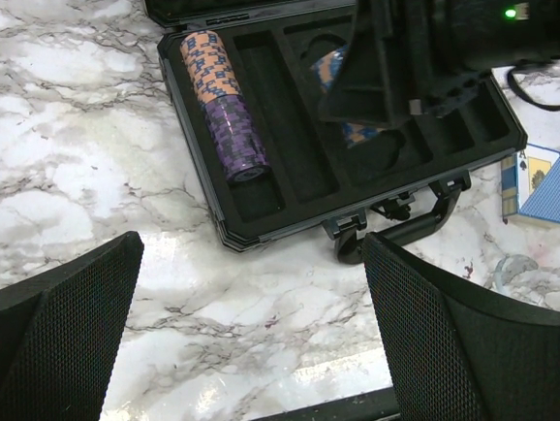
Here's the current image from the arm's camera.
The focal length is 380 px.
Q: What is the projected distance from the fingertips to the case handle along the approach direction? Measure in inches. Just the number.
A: 5.3
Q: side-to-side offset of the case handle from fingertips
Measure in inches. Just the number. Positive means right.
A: +6.2
